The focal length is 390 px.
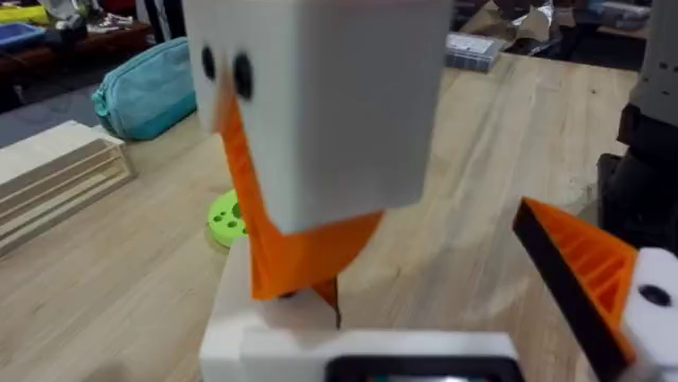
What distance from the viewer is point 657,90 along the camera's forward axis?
31.5cm

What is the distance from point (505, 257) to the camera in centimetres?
38.7

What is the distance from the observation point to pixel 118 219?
43.4cm

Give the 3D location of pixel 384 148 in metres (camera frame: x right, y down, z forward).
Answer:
(0.011, -0.010, 0.086)

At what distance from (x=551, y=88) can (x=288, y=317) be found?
755 mm

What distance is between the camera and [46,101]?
4.339 ft

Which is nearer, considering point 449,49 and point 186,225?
point 186,225

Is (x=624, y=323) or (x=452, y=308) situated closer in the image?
(x=624, y=323)

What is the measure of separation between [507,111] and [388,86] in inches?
24.99

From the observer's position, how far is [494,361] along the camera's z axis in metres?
0.08

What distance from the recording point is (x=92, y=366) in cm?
29.9

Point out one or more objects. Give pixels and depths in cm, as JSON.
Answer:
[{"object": "holder", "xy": [270, 340], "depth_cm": 9.7}, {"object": "teal pouch", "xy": [149, 85], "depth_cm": 56.9}]

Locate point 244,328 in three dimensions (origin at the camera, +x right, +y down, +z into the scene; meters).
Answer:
(-0.026, 0.038, 0.110)

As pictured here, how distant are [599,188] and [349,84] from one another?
1.688 feet

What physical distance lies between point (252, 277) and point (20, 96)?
1555 mm

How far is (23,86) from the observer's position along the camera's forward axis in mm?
1269

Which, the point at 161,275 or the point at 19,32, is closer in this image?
the point at 161,275

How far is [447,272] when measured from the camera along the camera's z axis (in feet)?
1.22
